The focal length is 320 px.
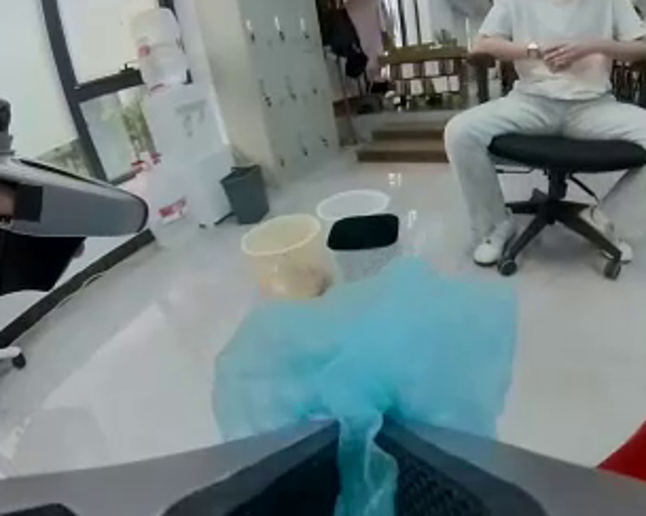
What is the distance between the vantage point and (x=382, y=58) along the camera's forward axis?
115.34 inches

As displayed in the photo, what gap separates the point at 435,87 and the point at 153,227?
2.778 meters

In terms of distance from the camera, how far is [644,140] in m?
0.665

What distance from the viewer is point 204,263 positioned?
5.241 feet

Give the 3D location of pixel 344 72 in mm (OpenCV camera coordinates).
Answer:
(188, -2002, 3167)

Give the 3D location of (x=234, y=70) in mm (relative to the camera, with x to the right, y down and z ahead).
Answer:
(-645, -1298, 2041)

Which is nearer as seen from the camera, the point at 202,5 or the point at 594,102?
the point at 594,102

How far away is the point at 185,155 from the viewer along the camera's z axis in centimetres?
177.8

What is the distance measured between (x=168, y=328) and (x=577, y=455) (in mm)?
1344

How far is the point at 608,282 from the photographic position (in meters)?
0.840

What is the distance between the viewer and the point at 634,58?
610 mm

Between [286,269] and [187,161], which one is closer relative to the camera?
[286,269]

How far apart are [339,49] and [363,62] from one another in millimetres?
511

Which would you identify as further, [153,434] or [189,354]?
[189,354]

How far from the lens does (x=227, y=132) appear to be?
2.359 m

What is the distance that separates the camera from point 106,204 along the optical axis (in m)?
0.170

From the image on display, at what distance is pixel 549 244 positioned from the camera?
43.40 inches

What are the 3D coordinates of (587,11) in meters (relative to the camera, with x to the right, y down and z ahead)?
(0.778, -0.772, 0.627)

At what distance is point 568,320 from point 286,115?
2213 mm

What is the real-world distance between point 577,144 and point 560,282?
1.525ft

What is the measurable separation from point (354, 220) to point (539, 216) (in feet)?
2.319
